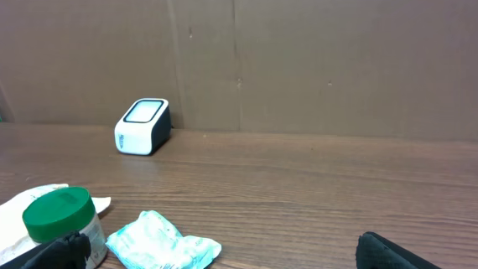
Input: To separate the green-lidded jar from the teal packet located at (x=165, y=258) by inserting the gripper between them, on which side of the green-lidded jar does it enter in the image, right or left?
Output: right
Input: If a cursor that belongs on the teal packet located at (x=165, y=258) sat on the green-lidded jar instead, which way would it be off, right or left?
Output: left
